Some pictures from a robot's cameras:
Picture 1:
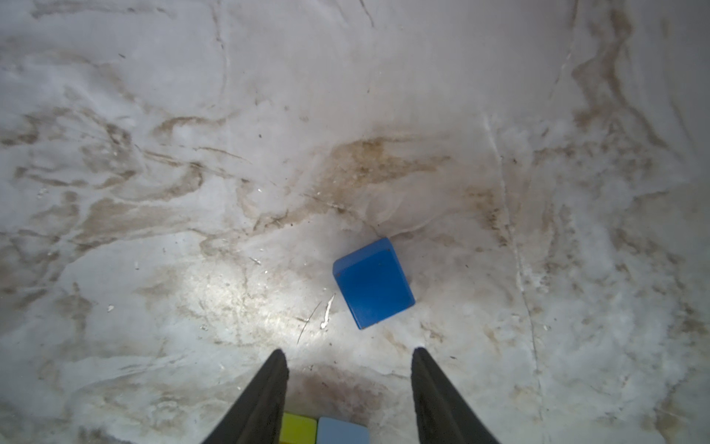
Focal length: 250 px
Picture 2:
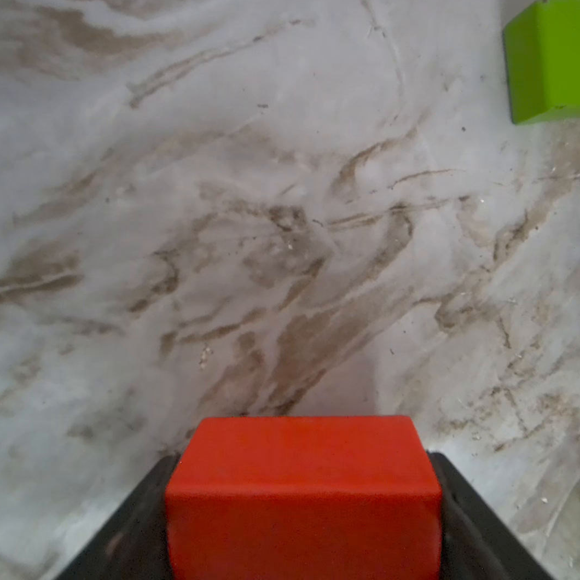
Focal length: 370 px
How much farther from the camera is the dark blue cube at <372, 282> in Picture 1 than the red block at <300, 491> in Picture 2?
3.5 cm.
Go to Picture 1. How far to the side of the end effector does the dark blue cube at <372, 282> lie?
1.2 cm right.
